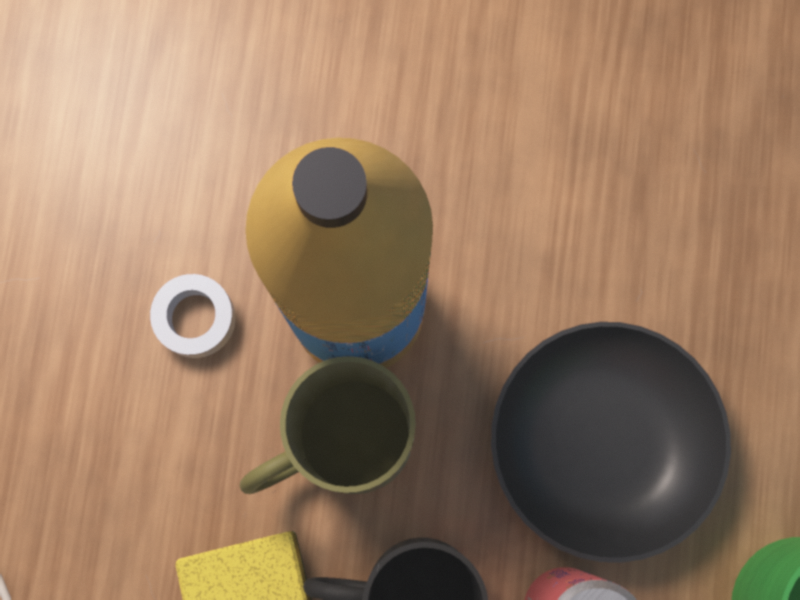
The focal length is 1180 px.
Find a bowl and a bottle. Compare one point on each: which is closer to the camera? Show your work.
Bowl: at (611, 442), depth ≈ 76.2 cm
Bottle: at (344, 248), depth ≈ 50.4 cm
Compare the depths: 50.4 < 76.2
Answer: bottle
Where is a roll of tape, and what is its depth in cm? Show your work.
Position in the image: (180, 292)
Opposite edges: (162, 286), (222, 346)
Size in pixels = √((222 − 162)² + (346 − 286)²) = 85 px
Physical size ≈ 5.6 cm
Depth = focal length × physical size ÷ size in pixels = 1180 × 5.6 ÷ 85 = 77.7 cm
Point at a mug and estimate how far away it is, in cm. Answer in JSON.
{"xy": [341, 429], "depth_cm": 76.3}
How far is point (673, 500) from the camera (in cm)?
74.6
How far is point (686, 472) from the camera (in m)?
0.750
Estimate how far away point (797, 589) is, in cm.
74.6
